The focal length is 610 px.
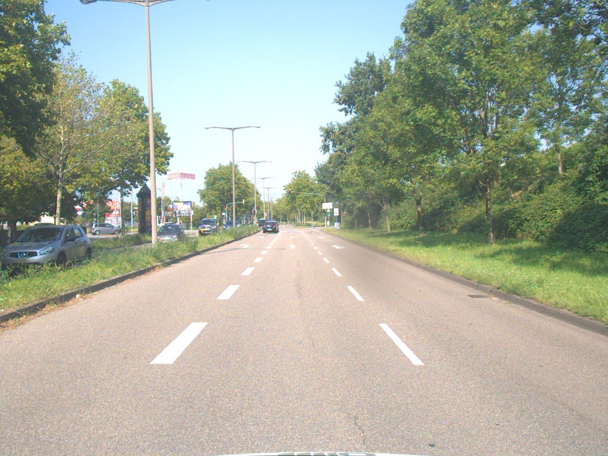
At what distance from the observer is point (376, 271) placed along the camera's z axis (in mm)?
20471

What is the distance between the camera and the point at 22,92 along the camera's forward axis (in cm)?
2223

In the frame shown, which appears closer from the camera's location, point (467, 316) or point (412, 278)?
point (467, 316)

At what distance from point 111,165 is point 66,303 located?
131ft

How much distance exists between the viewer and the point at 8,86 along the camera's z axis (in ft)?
72.9

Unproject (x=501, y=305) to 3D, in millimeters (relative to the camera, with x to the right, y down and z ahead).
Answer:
(3910, 1470, 12260)

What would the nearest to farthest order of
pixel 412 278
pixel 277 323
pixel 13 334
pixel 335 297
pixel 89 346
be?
pixel 89 346, pixel 13 334, pixel 277 323, pixel 335 297, pixel 412 278

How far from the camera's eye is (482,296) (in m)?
13.9

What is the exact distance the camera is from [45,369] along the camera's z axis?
6585 mm

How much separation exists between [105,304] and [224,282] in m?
5.07

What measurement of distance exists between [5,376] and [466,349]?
5364 mm

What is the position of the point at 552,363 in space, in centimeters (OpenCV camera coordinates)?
(286, 149, 711)

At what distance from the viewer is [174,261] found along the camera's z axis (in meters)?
23.2

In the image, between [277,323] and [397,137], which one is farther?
[397,137]

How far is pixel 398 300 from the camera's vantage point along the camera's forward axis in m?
12.9

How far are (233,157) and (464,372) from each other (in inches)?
2076

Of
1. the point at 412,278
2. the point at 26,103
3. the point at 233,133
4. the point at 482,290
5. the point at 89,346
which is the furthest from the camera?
the point at 233,133

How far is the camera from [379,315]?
10.8 metres

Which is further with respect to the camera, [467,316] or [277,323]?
[467,316]

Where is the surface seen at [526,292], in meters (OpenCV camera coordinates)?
(4.53, 1.26, 12.56)

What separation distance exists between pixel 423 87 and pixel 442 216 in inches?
910

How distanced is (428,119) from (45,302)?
18411 mm

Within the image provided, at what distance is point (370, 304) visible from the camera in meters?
12.3
